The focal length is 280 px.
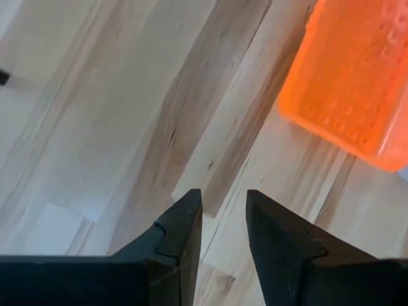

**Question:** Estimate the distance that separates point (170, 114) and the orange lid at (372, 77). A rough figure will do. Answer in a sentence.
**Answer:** The vector from point (170, 114) to the orange lid at (372, 77) has a length of 19 centimeters.

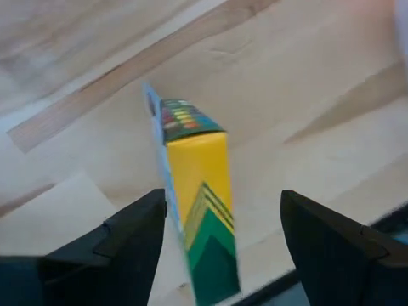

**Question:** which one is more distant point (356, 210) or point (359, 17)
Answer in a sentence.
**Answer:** Depth comparison of point (356, 210) and point (359, 17): the farther is point (356, 210).

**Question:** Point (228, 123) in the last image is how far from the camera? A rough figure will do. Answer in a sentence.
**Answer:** Looking through the camera, point (228, 123) in the last image is about 19 centimeters away.

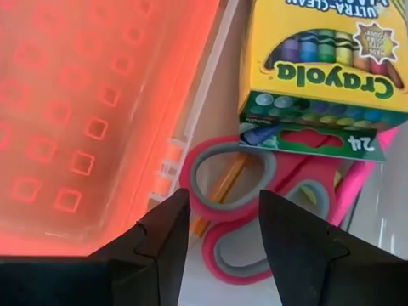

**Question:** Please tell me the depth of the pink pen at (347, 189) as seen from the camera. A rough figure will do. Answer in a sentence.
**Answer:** The pink pen at (347, 189) appears at a camera distance of 14 centimeters.

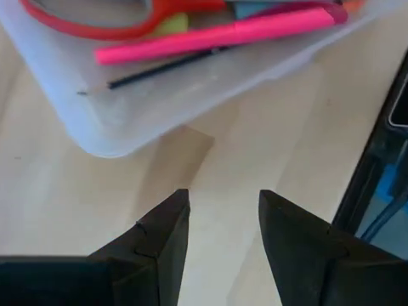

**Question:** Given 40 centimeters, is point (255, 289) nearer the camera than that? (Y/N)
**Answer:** Y.

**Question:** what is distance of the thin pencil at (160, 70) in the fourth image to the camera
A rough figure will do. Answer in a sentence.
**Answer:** The camera sees the thin pencil at (160, 70) in the fourth image at a depth of 16 centimeters.

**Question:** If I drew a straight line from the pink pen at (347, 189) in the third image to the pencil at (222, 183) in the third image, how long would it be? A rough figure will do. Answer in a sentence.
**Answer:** The Euclidean distance from the pink pen at (347, 189) in the third image to the pencil at (222, 183) in the third image measures 7 centimeters.

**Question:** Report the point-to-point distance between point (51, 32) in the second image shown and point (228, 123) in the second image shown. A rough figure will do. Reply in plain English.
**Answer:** Straight-line distance, point (51, 32) in the second image shown to point (228, 123) in the second image shown: 12 centimeters.

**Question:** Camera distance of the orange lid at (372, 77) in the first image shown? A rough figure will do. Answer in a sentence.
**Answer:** From where the picture was taken, the orange lid at (372, 77) in the first image shown is about 26 centimeters away.

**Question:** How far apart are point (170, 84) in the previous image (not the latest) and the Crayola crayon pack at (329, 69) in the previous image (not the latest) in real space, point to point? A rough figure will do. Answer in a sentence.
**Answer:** From point (170, 84) in the previous image (not the latest) to the Crayola crayon pack at (329, 69) in the previous image (not the latest) it is 8 centimeters.

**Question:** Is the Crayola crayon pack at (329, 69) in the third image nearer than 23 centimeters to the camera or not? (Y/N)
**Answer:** Y.

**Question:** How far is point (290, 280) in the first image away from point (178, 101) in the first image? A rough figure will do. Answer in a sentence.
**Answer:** The Euclidean distance from point (290, 280) in the first image to point (178, 101) in the first image measures 19 centimeters.

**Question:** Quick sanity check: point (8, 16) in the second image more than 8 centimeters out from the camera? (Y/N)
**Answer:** Y.

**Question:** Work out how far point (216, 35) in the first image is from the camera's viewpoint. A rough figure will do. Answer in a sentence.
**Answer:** Along the camera's viewing axis, point (216, 35) in the first image is 24 centimeters out.

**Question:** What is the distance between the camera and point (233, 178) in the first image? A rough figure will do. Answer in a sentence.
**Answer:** Seen from the camera, point (233, 178) in the first image lies at a depth of 25 centimeters.

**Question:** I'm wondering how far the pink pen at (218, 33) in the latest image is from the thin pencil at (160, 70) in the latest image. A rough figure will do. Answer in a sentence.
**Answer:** The segment joining the thin pencil at (160, 70) in the latest image and the pink pen at (218, 33) in the latest image has a length of 4 centimeters.

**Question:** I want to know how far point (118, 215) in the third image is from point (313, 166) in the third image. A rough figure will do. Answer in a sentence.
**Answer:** The Euclidean distance from point (118, 215) in the third image to point (313, 166) in the third image measures 10 centimeters.

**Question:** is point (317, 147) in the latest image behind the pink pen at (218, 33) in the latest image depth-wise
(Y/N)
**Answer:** Y.

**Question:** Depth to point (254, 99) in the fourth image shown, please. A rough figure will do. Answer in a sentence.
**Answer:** In camera coordinates, point (254, 99) in the fourth image shown has a depth of 18 centimeters.

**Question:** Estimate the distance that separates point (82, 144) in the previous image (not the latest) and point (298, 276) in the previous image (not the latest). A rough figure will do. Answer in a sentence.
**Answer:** Between point (82, 144) in the previous image (not the latest) and point (298, 276) in the previous image (not the latest), the distance is 11 centimeters.

